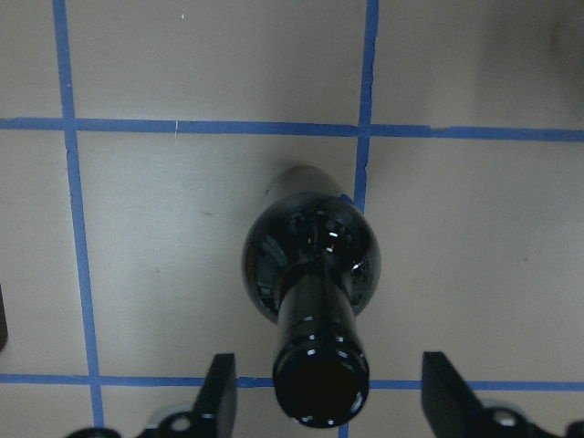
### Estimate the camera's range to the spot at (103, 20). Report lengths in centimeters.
32.4 cm

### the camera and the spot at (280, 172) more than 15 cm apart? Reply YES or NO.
YES

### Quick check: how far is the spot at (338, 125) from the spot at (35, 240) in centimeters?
28.0 cm

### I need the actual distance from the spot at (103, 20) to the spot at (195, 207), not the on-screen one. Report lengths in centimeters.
16.0 cm

